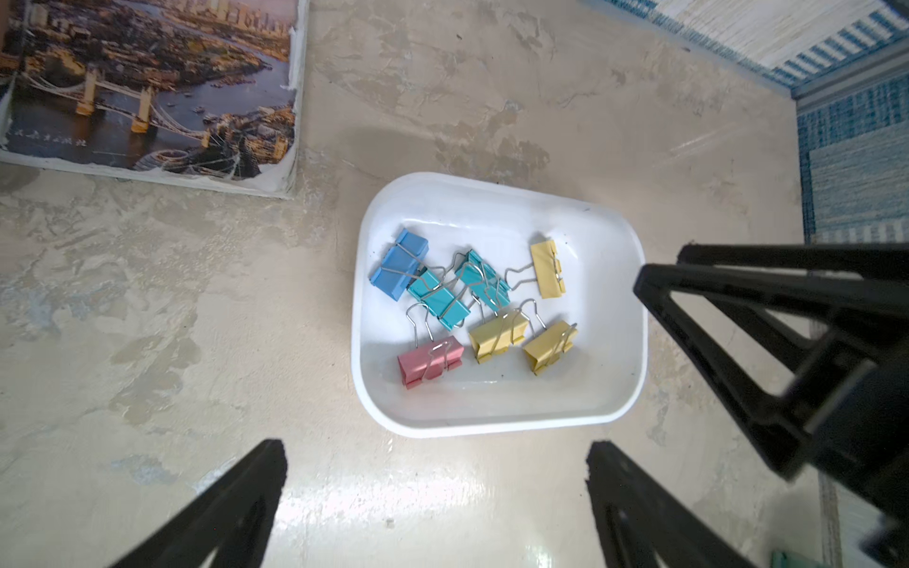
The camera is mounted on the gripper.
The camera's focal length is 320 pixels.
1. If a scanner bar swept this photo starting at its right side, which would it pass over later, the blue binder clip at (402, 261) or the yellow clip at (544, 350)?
The blue binder clip
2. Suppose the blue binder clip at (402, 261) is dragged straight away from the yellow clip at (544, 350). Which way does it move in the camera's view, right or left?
Left
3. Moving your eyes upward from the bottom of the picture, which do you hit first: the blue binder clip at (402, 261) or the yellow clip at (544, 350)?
The yellow clip
